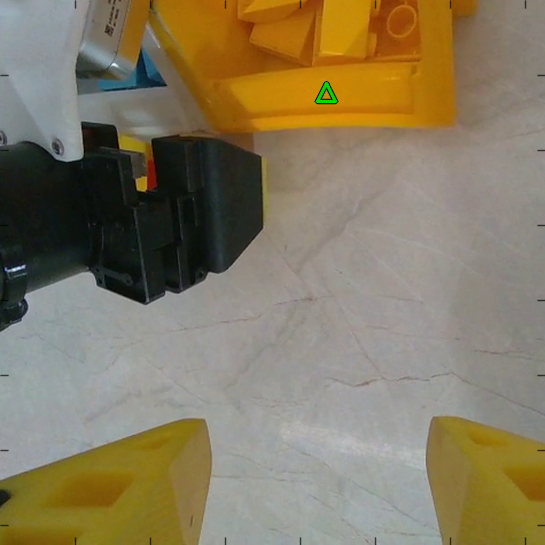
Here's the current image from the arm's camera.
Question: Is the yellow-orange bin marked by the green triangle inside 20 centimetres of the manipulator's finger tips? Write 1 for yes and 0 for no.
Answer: 1

